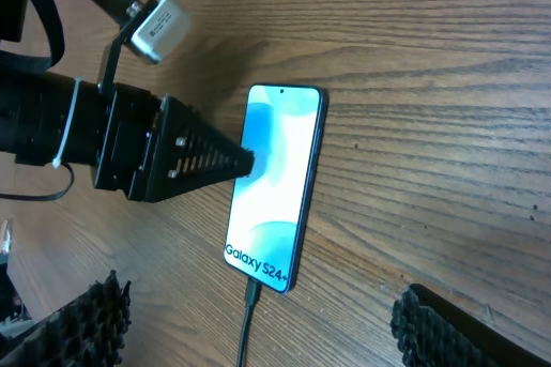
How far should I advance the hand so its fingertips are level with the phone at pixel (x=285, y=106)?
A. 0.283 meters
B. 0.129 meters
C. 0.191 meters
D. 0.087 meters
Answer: C. 0.191 meters
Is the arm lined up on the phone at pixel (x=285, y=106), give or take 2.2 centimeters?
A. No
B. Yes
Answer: B. Yes
